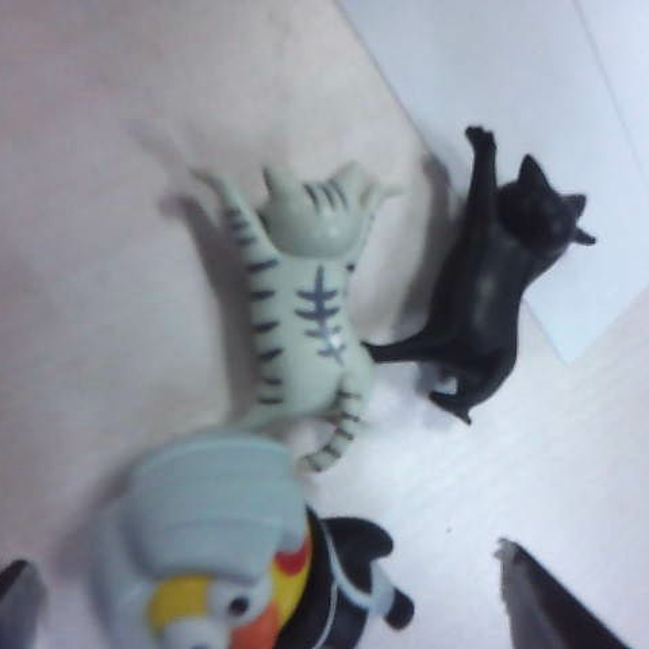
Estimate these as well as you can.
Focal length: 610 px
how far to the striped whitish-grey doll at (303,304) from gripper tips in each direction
5 millimetres to the right, 29 millimetres up, 35 millimetres forward
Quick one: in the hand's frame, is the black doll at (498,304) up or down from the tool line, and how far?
22 millimetres up
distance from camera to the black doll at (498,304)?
Approx. 125 millimetres
